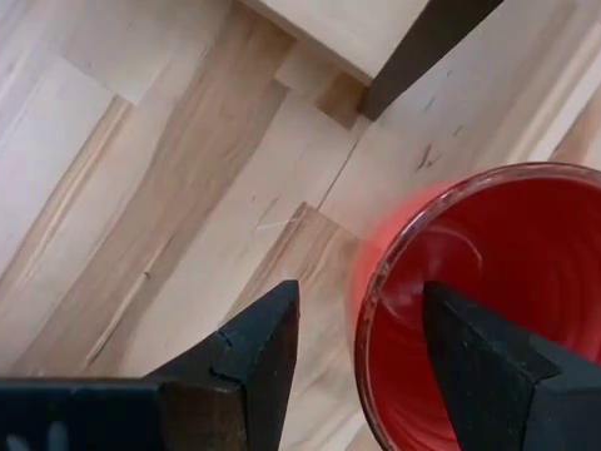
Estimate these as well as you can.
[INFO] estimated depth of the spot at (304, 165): 194mm
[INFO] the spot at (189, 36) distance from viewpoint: 191mm
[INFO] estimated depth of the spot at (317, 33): 145mm
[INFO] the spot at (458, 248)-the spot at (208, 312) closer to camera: The spot at (458, 248)
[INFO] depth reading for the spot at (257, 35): 191mm
